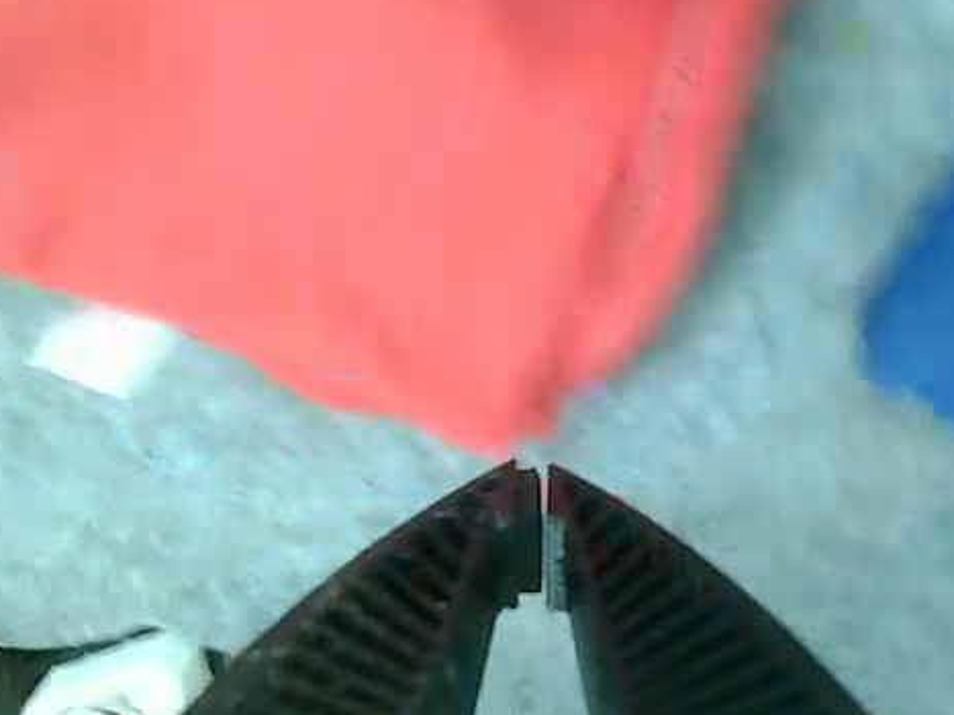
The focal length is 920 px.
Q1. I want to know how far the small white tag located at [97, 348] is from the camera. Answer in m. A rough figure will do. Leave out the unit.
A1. 0.21

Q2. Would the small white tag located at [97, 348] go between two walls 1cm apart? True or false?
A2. False.

